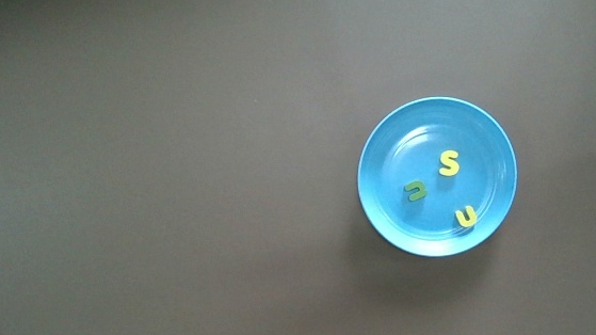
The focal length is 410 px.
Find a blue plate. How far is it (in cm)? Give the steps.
Position in the image: (403, 149)
Opposite edges: (358, 177), (516, 177)
Span in pixels = 516 - 358 = 158 px
Physical span ≈ 19.5 cm
Depth = focal length * physical span / span in pixels = 410 * 19.5 / 158 = 50.6 cm
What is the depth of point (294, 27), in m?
0.51
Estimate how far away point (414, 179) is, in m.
0.53
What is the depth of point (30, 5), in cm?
51.3
